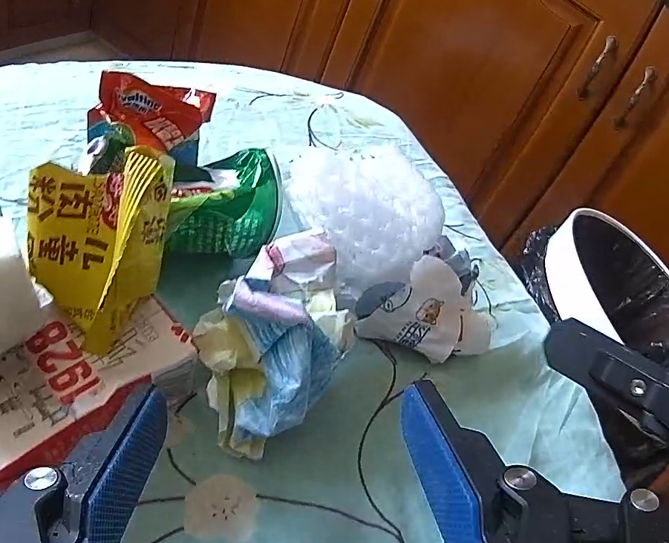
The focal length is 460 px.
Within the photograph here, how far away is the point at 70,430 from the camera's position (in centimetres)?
10.8

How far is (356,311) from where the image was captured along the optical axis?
0.610 feet

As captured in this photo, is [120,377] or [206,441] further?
[206,441]

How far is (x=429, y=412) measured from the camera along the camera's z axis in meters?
0.099

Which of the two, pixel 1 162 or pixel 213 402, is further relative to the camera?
pixel 1 162

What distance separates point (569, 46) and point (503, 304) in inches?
19.38

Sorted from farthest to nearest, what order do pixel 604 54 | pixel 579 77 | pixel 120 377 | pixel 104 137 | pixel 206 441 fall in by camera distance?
pixel 579 77
pixel 604 54
pixel 104 137
pixel 206 441
pixel 120 377

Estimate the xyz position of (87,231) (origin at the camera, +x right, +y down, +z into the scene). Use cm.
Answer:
(-7.1, -1.2, 11.9)

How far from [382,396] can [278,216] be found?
3.40 inches

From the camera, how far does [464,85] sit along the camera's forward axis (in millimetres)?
654

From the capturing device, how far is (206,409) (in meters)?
0.157

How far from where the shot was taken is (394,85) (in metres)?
0.725

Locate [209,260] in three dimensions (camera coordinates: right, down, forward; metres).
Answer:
(-0.056, -0.005, 0.203)

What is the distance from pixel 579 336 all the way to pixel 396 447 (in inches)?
3.37

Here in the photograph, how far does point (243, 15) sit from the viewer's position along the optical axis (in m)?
0.827

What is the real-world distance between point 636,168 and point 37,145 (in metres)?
0.696

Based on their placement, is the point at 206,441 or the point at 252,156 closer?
the point at 206,441

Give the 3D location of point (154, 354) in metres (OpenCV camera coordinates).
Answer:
(-0.056, 0.026, 0.134)

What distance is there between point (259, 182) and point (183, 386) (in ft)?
0.278

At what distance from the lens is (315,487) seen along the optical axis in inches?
5.98

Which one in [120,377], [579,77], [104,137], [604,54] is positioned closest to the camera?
[120,377]

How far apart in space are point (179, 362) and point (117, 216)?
4.9 centimetres

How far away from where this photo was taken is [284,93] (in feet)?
1.085
